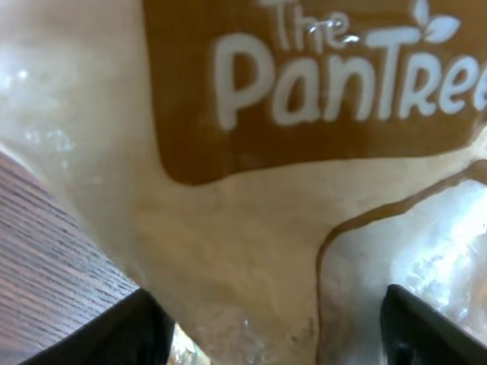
Operator: how much sideways and how much vertical for the gripper to target the brown snack bag at pixel (302, 152)
Measure in centimetres. Roughly is fine.
Robot: Slide 1 cm right and 4 cm up.
